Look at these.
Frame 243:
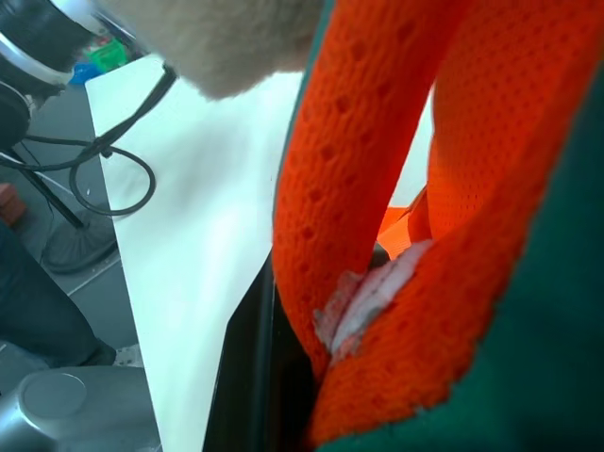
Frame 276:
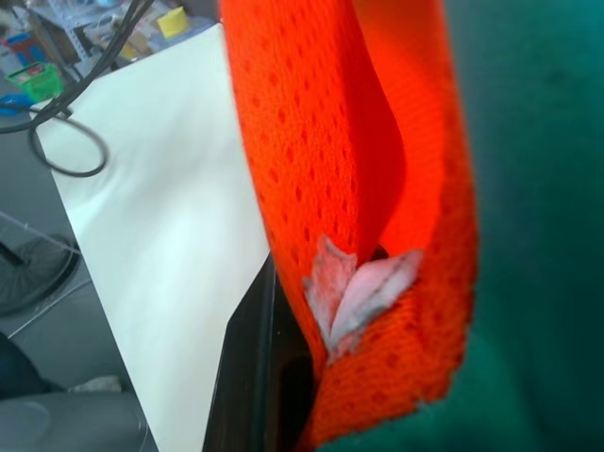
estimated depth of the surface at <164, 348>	25.2 cm.
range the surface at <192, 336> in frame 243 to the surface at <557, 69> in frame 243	24.0 cm.
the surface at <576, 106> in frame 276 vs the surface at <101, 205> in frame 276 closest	The surface at <576, 106> in frame 276.
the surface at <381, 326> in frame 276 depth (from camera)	5.8 cm.
